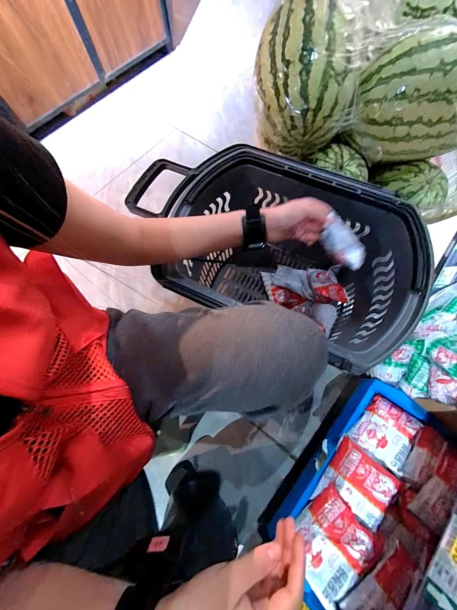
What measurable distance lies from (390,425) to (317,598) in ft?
1.028

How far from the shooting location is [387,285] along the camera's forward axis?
486 millimetres

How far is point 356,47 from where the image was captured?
435mm

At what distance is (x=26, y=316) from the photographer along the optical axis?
0.189 m

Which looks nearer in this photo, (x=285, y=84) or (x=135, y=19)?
(x=285, y=84)

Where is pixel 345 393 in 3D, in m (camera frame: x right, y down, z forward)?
(0.358, 0.271, 0.678)

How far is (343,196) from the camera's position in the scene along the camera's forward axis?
476 mm

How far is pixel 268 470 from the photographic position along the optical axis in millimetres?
627

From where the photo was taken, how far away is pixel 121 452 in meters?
0.306

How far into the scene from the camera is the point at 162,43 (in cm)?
115.8

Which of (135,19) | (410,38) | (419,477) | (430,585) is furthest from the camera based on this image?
(135,19)

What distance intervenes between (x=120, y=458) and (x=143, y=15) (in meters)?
1.731

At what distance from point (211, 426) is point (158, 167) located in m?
0.706

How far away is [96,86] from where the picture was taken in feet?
3.523

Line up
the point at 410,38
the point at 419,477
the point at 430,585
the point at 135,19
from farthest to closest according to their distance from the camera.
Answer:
the point at 135,19 > the point at 410,38 > the point at 419,477 > the point at 430,585

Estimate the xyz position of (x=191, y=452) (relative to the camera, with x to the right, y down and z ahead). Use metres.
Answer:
(-0.108, 0.431, 0.647)

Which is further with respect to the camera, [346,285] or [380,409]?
[346,285]

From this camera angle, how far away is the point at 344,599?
13.71 inches

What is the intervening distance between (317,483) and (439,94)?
2.690 ft

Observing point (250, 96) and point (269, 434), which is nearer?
point (269, 434)

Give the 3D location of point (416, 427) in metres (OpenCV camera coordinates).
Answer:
(0.379, 0.247, 0.447)

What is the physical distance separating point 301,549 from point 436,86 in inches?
30.94

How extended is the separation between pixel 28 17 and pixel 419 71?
127.4 cm
